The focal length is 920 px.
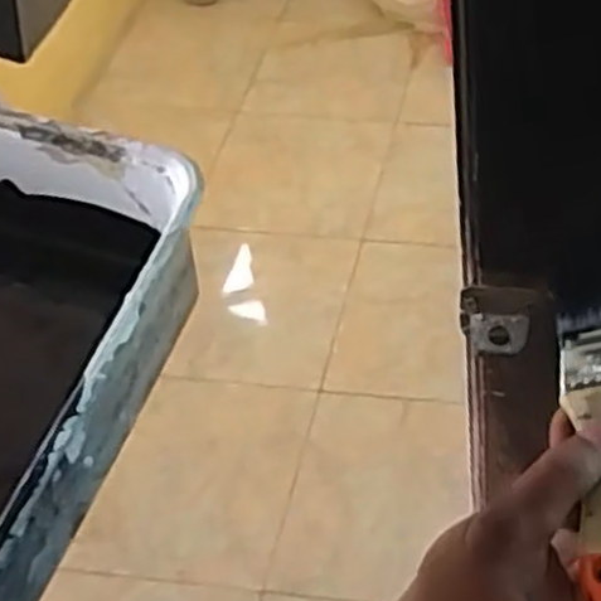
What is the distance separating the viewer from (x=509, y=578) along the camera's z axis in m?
0.352

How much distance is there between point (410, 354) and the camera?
1759 millimetres

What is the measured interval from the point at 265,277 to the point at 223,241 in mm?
136

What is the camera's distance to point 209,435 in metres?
1.746

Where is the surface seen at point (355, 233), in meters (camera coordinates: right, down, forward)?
(0.122, -0.141, 1.965)

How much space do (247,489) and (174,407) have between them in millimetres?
222

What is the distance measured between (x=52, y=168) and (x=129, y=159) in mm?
40

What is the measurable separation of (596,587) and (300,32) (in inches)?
87.84

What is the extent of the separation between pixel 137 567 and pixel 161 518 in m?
0.094

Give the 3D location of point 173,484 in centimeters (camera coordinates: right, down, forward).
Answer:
(-21.7, 32.7, 169.2)

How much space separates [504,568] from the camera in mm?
353

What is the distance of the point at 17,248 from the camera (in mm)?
439

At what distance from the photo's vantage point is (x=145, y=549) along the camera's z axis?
1.615m

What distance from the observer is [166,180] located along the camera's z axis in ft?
1.230

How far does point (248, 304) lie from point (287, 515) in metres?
0.475

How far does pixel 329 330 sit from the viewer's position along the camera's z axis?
1.826 metres

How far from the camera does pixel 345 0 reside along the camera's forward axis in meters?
2.488

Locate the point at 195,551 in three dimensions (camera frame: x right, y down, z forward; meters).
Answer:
(-0.170, 0.426, 1.607)
